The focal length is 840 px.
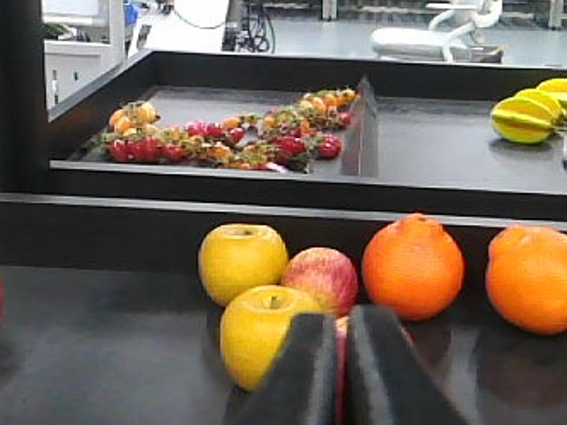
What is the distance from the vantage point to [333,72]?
5.036 feet

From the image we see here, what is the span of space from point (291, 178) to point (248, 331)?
12.26 inches

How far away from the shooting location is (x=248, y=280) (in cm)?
73.4

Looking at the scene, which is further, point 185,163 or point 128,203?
point 185,163

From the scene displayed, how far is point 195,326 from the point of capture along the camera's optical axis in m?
0.74

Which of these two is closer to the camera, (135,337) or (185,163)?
(135,337)

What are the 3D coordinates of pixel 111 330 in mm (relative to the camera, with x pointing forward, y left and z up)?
(728, 143, -98)

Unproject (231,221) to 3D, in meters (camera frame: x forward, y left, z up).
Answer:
(0.812, 0.049, -0.008)

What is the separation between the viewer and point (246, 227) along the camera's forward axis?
773 millimetres

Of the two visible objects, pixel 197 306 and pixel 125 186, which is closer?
pixel 197 306

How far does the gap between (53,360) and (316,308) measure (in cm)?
21.0

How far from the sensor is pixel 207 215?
0.81m

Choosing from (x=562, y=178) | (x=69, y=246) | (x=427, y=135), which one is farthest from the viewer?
(x=427, y=135)

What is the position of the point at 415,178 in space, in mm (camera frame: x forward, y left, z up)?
(1117, -177, 45)

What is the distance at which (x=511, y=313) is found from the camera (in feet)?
2.34

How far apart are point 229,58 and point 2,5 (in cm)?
76.5

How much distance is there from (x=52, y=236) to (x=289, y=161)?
0.40m

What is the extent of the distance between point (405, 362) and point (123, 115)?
1.19 meters

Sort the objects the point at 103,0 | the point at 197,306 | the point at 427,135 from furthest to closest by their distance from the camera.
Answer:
the point at 103,0 → the point at 427,135 → the point at 197,306

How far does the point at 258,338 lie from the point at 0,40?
40.8cm

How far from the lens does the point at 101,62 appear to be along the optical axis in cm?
146.5

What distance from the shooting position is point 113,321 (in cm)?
74.5

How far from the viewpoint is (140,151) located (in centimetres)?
114.1
